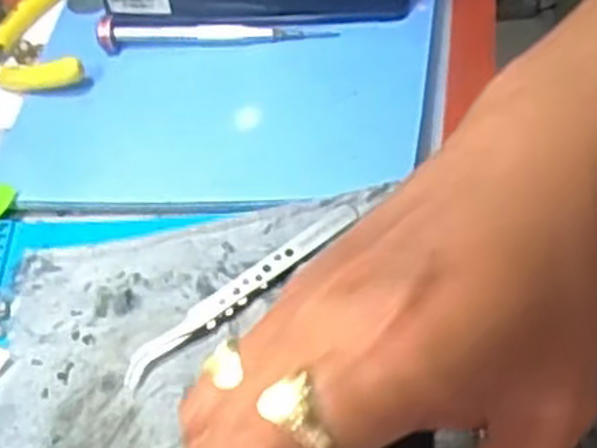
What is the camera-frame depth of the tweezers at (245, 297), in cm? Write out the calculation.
Opposite edges: (124, 382), (352, 208)
True size across the line of sight ≈ 12.0 cm
Apparent size = sqrt((352 - 124)^2 + (382 - 208)^2) = 287 px
Focal length ≈ 900 px
Distance from the camera = focal length * true size / apparent size = 900 * 12.0 / 287 = 37.6 cm
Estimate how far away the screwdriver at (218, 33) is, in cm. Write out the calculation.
Opposite edges: (96, 27), (335, 36)
True size across the line of sight ≈ 12.2 cm
Apparent size = sqrt((335 - 96)^2 + (36 - 27)^2) = 239 px
Distance from the camera = focal length * true size / apparent size = 900 * 12.2 / 239 = 45.9 cm
